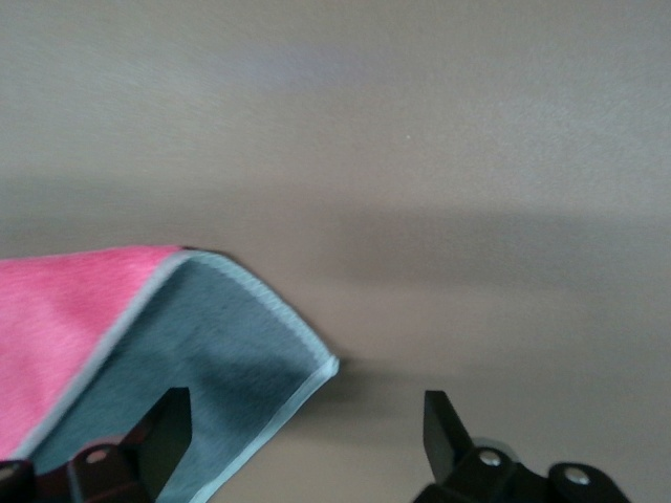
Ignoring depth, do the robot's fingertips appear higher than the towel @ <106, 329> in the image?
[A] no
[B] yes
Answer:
A
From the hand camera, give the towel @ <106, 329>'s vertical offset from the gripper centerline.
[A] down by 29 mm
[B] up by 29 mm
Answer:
B
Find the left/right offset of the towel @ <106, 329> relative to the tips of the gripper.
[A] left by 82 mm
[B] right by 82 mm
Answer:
A
